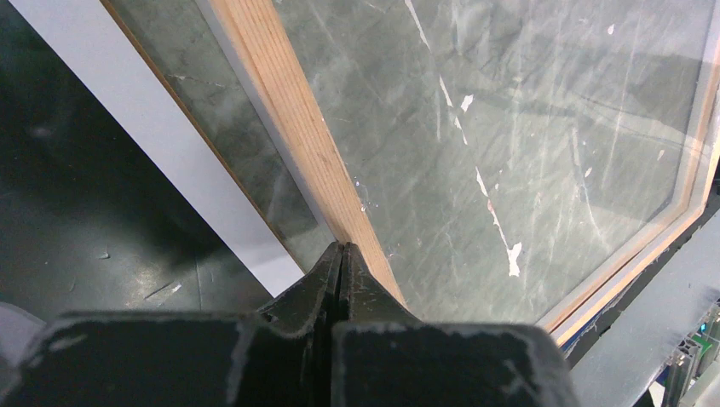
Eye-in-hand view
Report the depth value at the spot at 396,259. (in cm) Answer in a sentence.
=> Measured from the camera, the spot at 396,259 is 19.6 cm away.
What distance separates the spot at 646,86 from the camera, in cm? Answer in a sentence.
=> In this image, the depth of the spot at 646,86 is roughly 25.6 cm.
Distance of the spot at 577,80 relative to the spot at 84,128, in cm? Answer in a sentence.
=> The vector from the spot at 84,128 to the spot at 577,80 has a length of 24.0 cm.
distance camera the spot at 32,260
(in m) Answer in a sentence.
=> From the lens, the spot at 32,260 is about 0.111 m away.
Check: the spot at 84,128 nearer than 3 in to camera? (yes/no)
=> no
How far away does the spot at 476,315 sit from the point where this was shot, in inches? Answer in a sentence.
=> Relative to the camera, the spot at 476,315 sits at a depth of 10.3 in.
